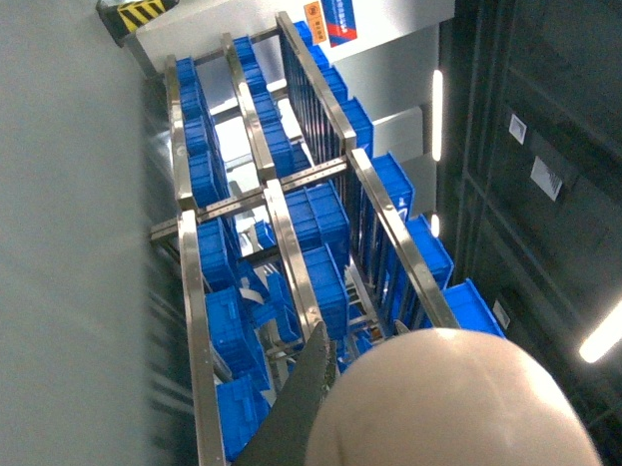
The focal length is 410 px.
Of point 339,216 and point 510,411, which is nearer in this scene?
point 510,411

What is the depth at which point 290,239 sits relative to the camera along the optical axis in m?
2.171

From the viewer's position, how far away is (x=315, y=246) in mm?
2310

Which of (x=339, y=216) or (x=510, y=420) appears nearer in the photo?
(x=510, y=420)

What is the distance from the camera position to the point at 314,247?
7.599 ft

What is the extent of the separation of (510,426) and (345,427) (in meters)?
0.029

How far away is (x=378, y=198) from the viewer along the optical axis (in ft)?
7.096

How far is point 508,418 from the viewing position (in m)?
0.068

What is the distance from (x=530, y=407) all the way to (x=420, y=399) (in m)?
0.019

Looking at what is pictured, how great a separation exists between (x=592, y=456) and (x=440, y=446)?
0.030 m

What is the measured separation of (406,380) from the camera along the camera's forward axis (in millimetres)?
78

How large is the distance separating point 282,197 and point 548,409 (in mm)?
2340

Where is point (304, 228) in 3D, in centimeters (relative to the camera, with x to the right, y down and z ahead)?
(-3.8, -2.6, 223.1)

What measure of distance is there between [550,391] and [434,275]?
78.53 inches

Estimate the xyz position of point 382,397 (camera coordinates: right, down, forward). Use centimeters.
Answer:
(1.4, 3.2, 7.6)

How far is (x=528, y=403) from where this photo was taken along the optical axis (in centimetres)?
6.9

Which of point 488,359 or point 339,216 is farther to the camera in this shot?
point 339,216

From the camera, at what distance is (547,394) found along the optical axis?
0.237ft

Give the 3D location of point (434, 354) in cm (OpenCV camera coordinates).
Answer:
(2.5, 2.5, 8.1)

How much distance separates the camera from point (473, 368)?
76 millimetres
